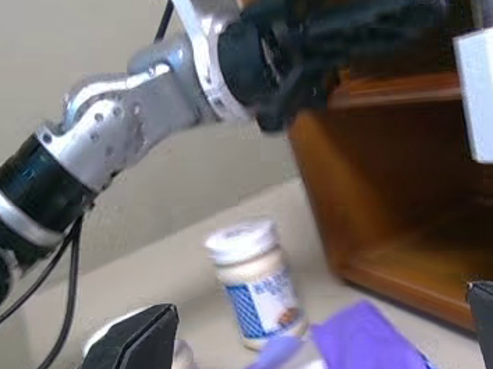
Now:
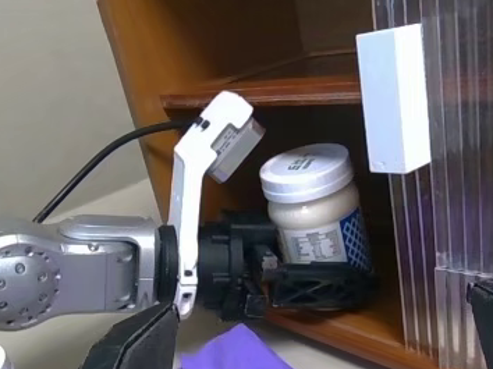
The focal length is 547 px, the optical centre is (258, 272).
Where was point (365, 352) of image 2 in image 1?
hidden
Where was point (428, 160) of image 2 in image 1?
out of view
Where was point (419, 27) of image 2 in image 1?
out of view
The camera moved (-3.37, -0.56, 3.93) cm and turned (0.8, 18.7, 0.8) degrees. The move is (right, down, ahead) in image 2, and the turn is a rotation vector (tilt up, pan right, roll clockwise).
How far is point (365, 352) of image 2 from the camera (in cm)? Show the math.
Same point in image 1: hidden, so can't triangulate
Estimated depth ~ 30.7 cm
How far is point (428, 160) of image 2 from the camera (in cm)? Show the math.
Same point in image 1: out of view, so can't triangulate
Estimated depth ~ 23.2 cm
